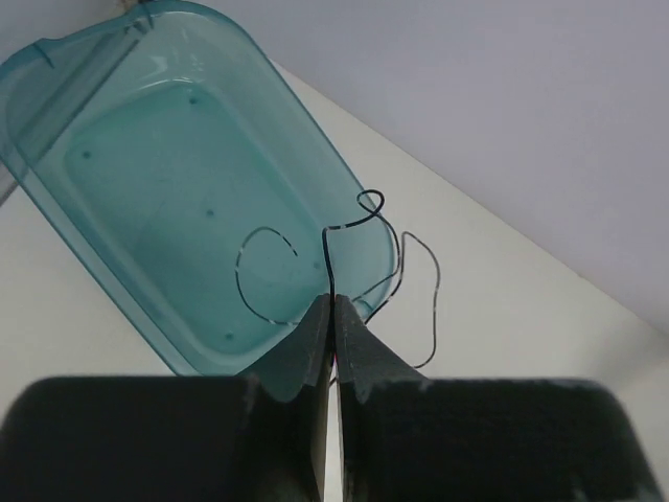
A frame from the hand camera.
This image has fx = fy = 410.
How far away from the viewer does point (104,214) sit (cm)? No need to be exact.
The camera is 42 cm from point (104,214).
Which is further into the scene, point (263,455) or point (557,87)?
That would be point (557,87).
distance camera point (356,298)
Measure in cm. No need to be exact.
That's 43 cm.
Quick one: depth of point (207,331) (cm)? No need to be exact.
Roughly 44 cm from the viewpoint.
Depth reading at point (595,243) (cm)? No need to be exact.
About 55 cm.
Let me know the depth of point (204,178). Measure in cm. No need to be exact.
Approximately 47 cm.
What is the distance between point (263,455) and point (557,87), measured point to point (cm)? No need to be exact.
Roughly 45 cm in a straight line.
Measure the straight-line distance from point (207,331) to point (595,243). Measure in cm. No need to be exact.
roughly 53 cm
